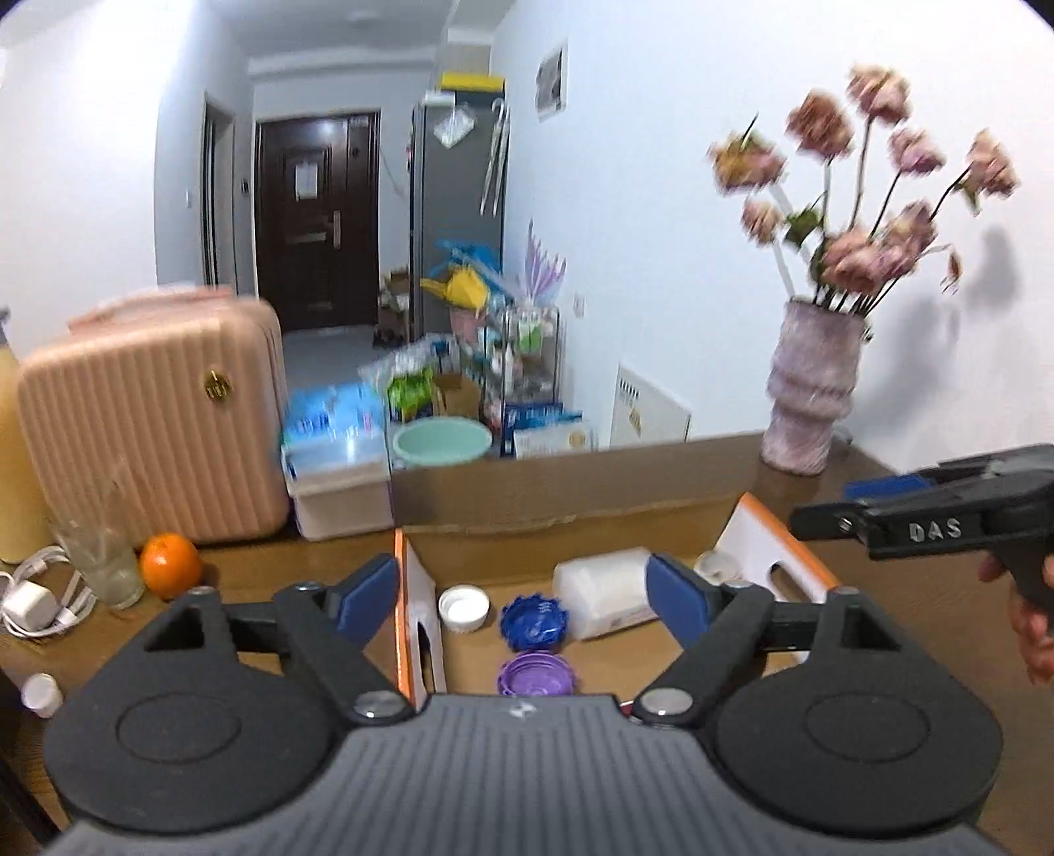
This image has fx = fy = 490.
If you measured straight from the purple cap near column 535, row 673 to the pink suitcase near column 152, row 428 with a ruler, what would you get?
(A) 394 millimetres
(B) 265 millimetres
(A) 394 millimetres
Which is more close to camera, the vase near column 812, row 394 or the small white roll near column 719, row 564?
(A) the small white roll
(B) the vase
(A) the small white roll
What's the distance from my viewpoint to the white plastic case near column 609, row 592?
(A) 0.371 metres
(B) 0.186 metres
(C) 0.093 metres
(A) 0.371 metres
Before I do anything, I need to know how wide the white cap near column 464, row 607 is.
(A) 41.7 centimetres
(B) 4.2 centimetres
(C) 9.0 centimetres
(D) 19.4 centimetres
(B) 4.2 centimetres
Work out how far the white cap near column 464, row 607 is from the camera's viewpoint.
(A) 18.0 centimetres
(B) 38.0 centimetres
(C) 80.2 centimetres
(B) 38.0 centimetres
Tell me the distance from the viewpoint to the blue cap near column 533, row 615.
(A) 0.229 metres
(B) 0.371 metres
(B) 0.371 metres
